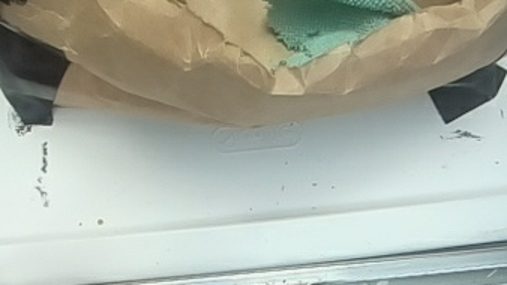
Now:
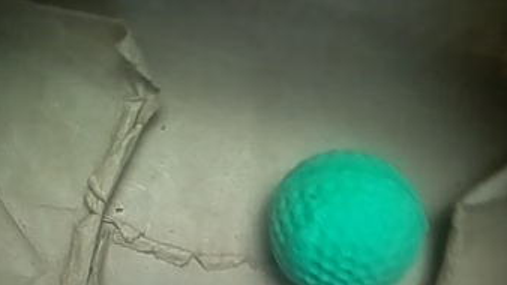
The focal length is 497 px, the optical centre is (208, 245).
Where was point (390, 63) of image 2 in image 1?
out of view
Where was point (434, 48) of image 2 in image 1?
out of view
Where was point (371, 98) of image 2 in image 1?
out of view
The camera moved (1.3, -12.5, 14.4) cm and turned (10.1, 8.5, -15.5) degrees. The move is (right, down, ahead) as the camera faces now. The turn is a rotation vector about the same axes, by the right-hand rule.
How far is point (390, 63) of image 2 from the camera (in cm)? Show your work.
Match in image 1: out of view, so can't triangulate
Depth by eye ≈ 15.2 cm
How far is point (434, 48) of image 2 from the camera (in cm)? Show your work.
Match in image 1: out of view, so can't triangulate
Depth by eye ≈ 14.8 cm
